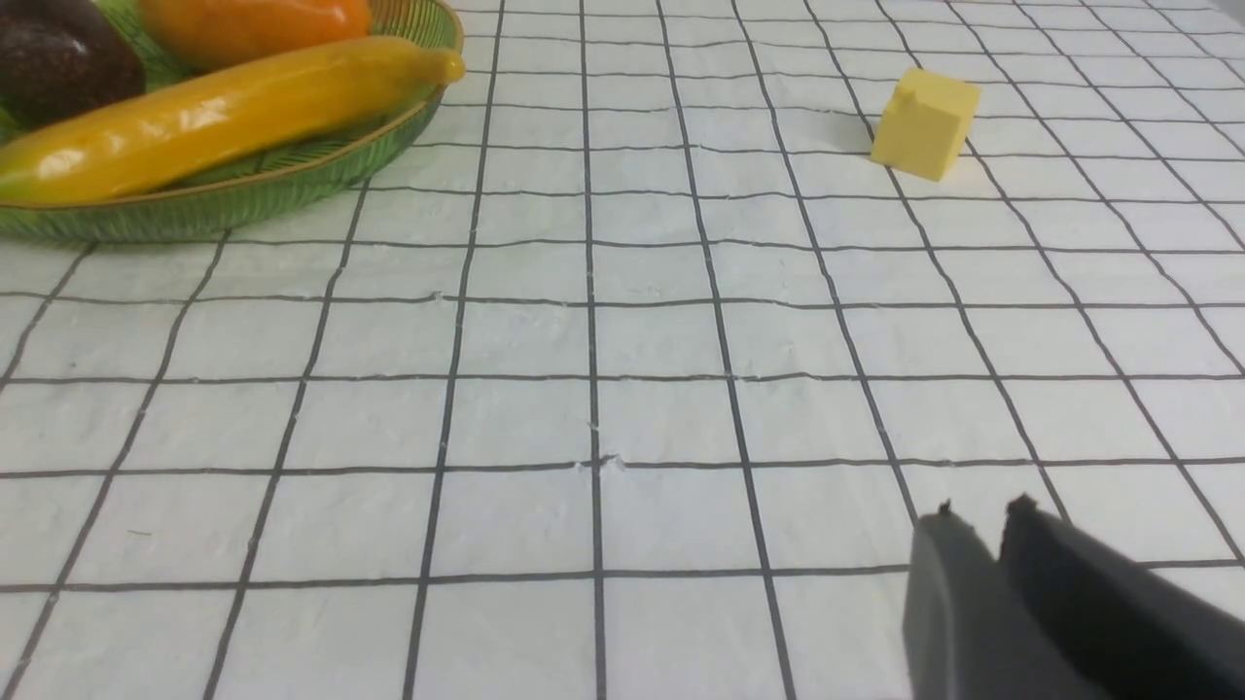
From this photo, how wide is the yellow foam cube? That'd be about 3.8 centimetres.
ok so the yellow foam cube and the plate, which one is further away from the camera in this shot The yellow foam cube.
